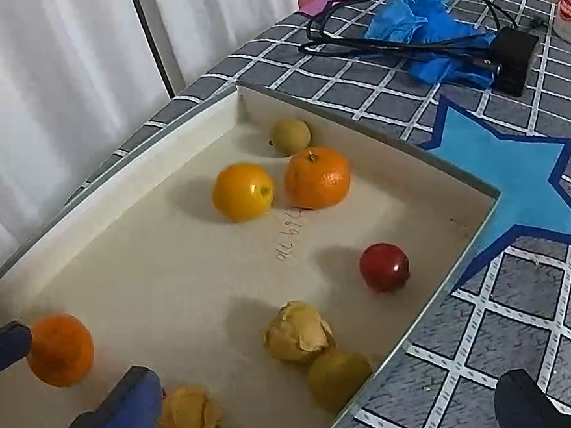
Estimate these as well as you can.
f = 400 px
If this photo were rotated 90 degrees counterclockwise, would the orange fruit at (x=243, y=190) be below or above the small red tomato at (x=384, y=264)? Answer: below
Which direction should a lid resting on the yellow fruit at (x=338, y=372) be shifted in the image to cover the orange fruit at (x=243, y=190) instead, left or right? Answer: left
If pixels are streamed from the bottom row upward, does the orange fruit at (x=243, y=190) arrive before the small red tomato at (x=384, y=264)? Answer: no
